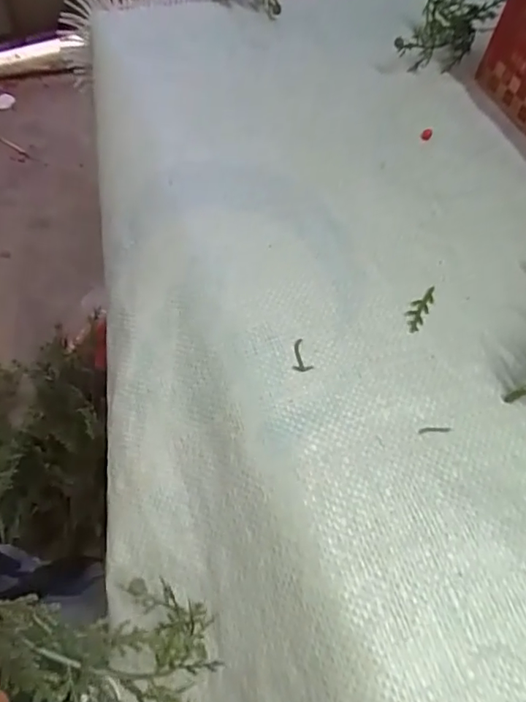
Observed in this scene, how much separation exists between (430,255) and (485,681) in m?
0.21

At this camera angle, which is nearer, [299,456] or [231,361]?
[299,456]

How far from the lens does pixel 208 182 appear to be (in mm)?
313

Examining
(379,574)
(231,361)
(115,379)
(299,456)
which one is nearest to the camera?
(379,574)

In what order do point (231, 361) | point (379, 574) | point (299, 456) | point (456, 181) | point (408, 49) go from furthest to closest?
point (408, 49)
point (456, 181)
point (231, 361)
point (299, 456)
point (379, 574)

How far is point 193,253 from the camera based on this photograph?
0.987 feet

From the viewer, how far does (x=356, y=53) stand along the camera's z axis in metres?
0.49

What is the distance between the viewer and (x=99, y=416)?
840 millimetres

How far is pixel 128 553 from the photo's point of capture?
0.871ft

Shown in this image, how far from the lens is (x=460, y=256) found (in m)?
0.31

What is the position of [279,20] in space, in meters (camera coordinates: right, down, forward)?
(0.013, -0.270, 0.425)

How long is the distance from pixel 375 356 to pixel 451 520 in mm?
84

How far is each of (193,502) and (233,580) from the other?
0.136 feet

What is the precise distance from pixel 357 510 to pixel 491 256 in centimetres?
18.1

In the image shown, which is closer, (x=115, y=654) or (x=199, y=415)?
(x=115, y=654)

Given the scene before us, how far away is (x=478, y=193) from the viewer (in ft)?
1.12

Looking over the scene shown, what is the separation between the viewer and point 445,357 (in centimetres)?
26.9

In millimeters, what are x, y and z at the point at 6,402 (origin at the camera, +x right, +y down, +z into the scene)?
(-492, 100, 1010)

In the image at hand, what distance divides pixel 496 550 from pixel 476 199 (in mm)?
222

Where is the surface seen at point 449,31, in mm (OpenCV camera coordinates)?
(143, -245, 399)

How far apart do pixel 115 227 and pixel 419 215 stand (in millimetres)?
189

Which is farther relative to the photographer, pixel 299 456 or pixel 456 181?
pixel 456 181

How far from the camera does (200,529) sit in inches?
9.99
